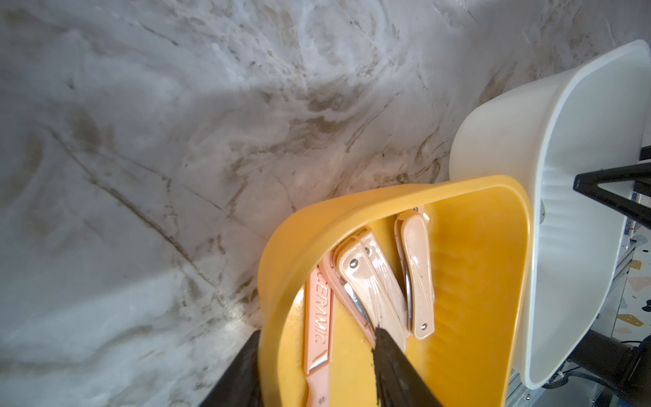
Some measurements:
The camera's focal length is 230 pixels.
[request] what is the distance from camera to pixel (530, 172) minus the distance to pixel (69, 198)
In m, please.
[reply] Something like 0.037 metres.
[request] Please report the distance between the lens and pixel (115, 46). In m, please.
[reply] About 0.089 metres.
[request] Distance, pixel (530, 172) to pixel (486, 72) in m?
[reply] It's about 0.100 metres.
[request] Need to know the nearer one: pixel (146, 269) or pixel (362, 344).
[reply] Closer: pixel (146, 269)
